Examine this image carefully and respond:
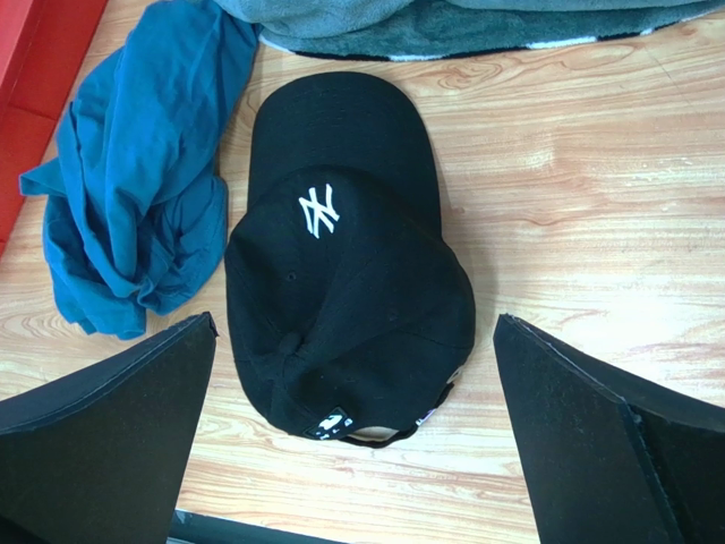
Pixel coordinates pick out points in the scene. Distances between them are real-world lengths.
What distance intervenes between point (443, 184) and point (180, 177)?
0.20 metres

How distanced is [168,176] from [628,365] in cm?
35.6

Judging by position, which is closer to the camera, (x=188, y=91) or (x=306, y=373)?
(x=306, y=373)

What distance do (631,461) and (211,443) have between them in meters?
0.42

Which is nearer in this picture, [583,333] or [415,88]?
[583,333]

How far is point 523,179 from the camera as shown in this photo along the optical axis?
1.136 feet

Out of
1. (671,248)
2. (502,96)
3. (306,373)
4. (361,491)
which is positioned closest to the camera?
(306,373)

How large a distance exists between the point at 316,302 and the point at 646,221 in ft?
0.73

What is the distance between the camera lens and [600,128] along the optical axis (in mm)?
329

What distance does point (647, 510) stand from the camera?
0.238ft

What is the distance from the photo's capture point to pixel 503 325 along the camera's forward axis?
0.471ft

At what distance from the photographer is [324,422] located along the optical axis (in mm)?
329

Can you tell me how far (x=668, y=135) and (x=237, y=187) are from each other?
0.33m

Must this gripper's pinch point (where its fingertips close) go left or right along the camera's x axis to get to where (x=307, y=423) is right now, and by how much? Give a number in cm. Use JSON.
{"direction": "left", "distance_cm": 3.3}

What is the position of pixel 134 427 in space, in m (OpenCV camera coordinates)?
(-0.046, 0.031, 0.097)

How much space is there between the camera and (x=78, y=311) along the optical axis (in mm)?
451

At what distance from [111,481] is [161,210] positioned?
35.1cm

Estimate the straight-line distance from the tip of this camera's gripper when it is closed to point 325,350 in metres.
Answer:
0.14

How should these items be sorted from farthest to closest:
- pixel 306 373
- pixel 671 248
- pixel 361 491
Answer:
1. pixel 361 491
2. pixel 671 248
3. pixel 306 373

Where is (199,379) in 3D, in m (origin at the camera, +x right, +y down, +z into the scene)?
(-0.046, 0.031, 0.138)

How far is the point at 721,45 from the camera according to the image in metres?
0.31

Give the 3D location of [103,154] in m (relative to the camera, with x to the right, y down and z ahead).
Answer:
(-0.198, -0.090, 0.367)

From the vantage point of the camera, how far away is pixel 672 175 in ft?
1.03

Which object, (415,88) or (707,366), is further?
(415,88)

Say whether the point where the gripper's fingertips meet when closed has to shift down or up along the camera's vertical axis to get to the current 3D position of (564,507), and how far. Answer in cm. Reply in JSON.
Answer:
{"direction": "down", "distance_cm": 3.2}

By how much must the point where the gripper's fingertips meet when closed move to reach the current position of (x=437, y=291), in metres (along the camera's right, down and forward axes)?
(0.049, -0.004, 0.153)

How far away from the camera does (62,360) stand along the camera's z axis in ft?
1.63
